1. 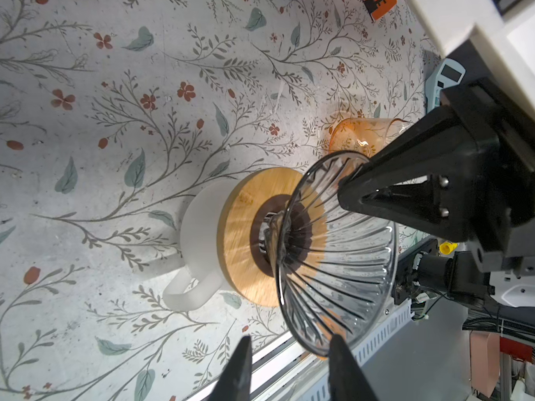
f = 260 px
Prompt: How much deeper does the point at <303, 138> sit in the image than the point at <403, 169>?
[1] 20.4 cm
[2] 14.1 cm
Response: 1

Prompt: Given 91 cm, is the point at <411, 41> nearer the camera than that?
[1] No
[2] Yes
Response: 2

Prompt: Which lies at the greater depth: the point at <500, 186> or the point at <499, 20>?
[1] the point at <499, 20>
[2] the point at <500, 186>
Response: 2

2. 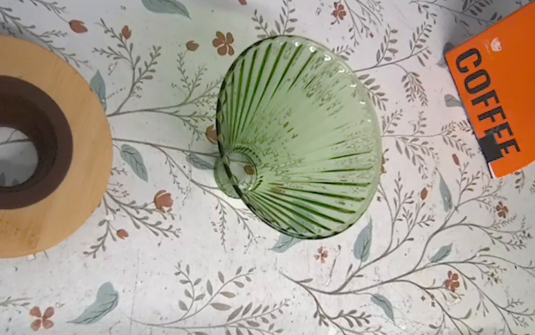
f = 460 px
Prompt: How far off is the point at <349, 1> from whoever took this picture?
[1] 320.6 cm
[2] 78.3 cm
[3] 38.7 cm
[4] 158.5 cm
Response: 3

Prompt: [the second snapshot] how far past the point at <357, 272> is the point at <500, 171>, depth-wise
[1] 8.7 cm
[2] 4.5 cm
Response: 1

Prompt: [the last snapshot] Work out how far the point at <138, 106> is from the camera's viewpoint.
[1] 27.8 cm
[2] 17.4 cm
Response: 1

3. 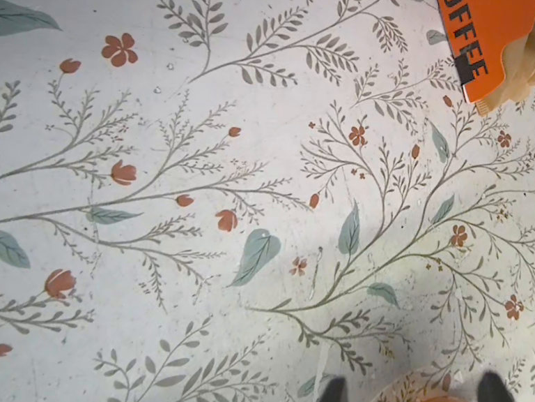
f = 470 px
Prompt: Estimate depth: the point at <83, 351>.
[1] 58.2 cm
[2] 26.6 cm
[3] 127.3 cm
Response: 2

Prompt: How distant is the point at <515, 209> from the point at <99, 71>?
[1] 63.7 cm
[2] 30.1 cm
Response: 2

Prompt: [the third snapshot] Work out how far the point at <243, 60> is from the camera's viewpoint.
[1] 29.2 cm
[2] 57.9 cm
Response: 1

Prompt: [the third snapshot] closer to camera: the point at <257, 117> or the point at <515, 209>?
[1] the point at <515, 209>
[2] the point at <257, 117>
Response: 2

